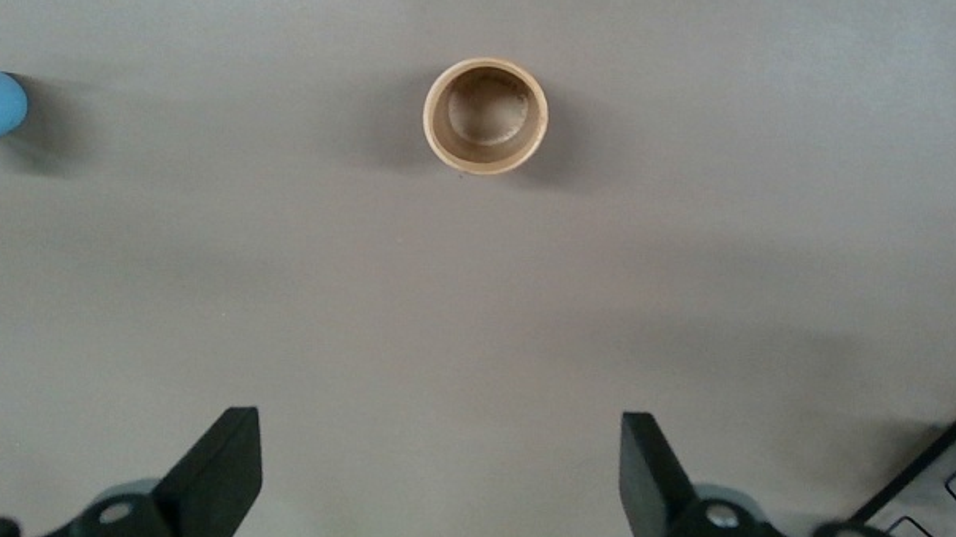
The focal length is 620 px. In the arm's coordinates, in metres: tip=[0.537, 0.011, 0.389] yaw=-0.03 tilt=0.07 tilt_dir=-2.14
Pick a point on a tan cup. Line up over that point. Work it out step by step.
Tan cup: pixel (485, 108)
Going straight down, the gripper lands at: (488, 190)
Offset right in the picture ≈ -0.001 m
Offset up in the picture ≈ 0.073 m
Picture right, in the arm's axes = (cos(yaw), sin(yaw)) = (cos(-0.03), sin(-0.03)) = (1.000, -0.030)
Picture up, in the arm's axes = (-sin(yaw), cos(yaw)) = (0.030, 1.000)
Move = offset right × picture right + offset up × picture up = -0.001 × (1.000, -0.030) + 0.073 × (0.030, 1.000) = (0.001, 0.073) m
Goal = tip + move = (0.537, 0.011) + (0.001, 0.073) = (0.538, 0.084) m
Distance to move = √(0.001² + 0.073²) = 0.073 m
Lined up to begin with (within 0.02 m)? 0.073 ≥ 0.02, so no
